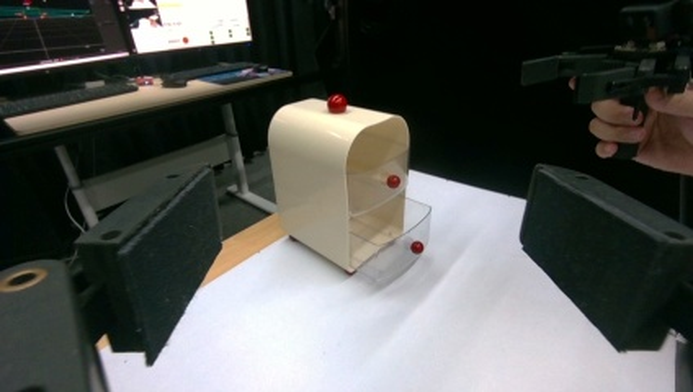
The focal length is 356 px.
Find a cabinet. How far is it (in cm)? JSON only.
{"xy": [340, 179], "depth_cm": 42.7}
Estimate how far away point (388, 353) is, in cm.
38.8
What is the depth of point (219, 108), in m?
2.235
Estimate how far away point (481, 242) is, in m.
0.557
